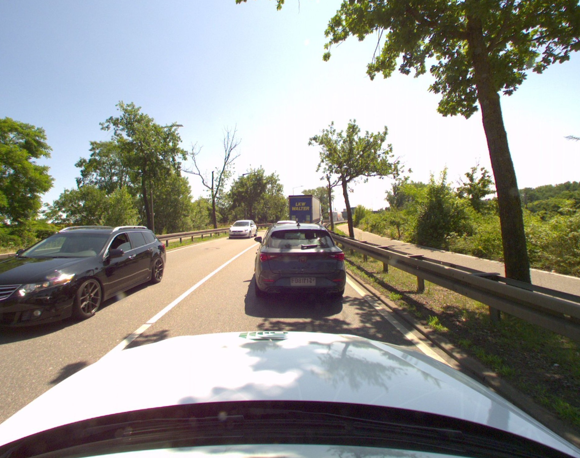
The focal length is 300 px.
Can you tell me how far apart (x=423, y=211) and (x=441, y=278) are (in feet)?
34.1

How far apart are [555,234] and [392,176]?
6.81m

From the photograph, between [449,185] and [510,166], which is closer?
[510,166]

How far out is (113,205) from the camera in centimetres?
2439

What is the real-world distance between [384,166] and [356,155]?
7.58ft

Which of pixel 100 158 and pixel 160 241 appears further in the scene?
pixel 100 158

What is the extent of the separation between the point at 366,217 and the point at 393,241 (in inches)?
579

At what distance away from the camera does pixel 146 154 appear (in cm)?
1509

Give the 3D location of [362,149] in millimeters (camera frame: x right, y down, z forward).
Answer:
(3158, -3532, 13825)

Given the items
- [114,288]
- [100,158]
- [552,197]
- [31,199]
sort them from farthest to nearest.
[100,158], [31,199], [552,197], [114,288]

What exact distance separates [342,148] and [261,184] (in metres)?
24.6

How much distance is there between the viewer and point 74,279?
15.1 ft

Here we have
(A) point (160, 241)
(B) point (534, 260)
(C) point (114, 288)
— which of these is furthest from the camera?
(B) point (534, 260)

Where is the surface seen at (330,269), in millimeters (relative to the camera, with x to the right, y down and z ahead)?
(642, 663, 5206)

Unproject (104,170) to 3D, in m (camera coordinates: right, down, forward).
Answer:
(-24.90, -7.74, 37.88)

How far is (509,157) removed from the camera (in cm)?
464

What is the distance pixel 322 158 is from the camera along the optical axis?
14.7m

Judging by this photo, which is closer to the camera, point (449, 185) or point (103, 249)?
point (103, 249)

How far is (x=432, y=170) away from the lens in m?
14.1

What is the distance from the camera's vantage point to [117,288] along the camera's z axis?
540 cm

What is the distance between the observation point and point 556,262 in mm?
7701

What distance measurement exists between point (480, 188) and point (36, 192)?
27.7m

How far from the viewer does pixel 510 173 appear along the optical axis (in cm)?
460
